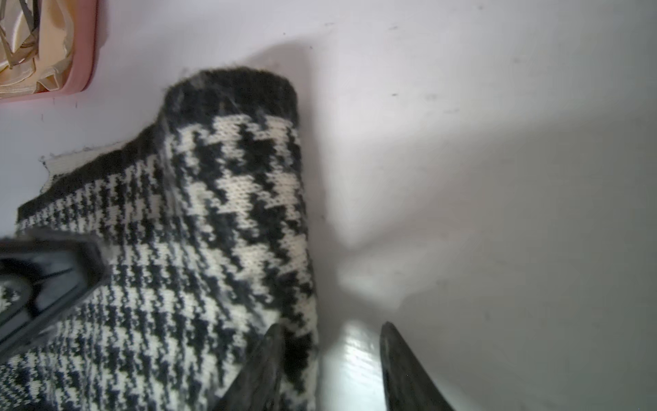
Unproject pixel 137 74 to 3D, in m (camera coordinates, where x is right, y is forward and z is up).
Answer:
(-0.151, 0.182, 0.096)

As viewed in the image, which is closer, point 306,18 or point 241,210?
point 241,210

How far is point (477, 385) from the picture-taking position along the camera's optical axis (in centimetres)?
8.5

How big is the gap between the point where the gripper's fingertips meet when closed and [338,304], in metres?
0.016

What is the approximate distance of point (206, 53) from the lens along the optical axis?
14.8 centimetres

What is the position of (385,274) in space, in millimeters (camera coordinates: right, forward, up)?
(25, 100, -28)

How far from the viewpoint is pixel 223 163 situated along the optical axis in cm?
9.1

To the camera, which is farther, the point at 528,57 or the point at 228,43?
the point at 228,43

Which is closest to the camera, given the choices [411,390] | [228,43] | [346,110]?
[411,390]

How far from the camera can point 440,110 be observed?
0.299ft

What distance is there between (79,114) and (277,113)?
10.27 inches

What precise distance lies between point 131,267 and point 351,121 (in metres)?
0.162

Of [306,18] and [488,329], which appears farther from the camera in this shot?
[306,18]

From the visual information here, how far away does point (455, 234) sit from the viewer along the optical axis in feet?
0.291

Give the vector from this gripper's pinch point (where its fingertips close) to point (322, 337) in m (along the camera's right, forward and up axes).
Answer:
(-0.003, 0.017, -0.010)

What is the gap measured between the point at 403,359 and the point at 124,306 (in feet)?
0.585

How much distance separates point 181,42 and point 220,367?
190 mm

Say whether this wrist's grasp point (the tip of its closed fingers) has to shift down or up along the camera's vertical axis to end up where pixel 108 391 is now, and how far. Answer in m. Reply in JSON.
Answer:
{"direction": "down", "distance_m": 0.070}

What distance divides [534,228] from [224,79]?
125 millimetres

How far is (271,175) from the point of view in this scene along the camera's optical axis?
0.094m

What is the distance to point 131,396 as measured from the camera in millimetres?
148

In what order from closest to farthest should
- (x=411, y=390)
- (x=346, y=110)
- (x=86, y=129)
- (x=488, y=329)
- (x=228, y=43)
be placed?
(x=411, y=390) < (x=488, y=329) < (x=346, y=110) < (x=228, y=43) < (x=86, y=129)

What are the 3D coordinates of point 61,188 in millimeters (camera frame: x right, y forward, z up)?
(-227, 196, 13)

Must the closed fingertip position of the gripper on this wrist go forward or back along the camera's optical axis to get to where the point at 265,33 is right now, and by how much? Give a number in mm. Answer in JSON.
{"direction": "forward", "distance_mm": 33}

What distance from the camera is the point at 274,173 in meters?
0.095

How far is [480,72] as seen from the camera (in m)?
0.086

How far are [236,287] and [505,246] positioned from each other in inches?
4.10
